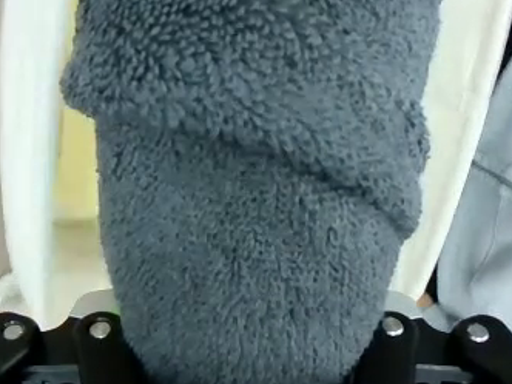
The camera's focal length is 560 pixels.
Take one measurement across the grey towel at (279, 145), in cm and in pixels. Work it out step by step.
Physical span ≈ 5.8 cm
Endpoints: (97, 129), (425, 158)
Apparent span = √((425 - 97)² + (158 - 129)²) = 329 px
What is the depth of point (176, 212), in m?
0.089
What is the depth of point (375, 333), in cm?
10.0
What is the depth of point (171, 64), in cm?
8.6
